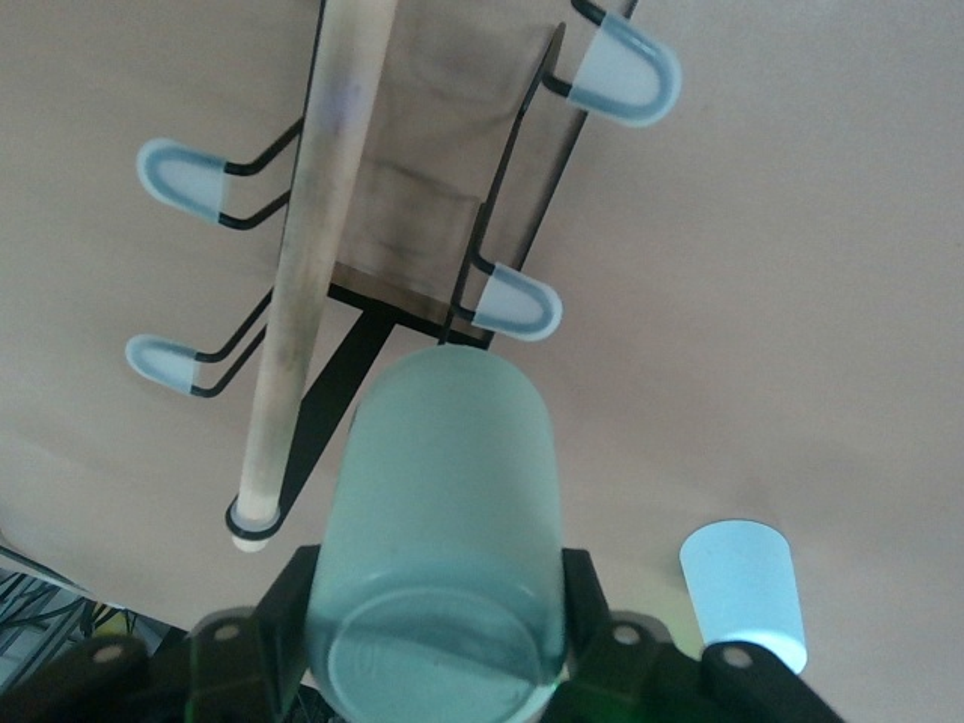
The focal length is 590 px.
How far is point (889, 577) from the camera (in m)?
0.416
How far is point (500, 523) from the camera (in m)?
0.126
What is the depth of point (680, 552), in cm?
43.4
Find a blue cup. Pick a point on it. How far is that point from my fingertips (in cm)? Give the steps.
Where the fingertips would meet: pixel (447, 576), depth ≈ 16.4 cm
Blue cup: pixel (437, 618), depth ≈ 11.6 cm
Ahead = object depth - fingertip depth = 11.6 - 16.4 = -4.8 cm
Right of the fingertips ≈ 0.1 cm
Down from the fingertips ≈ -0.9 cm
Distance = √(ahead² + right² + down²) = √((-4.8)² + 0.1² + (-0.9)²) = 4.9 cm
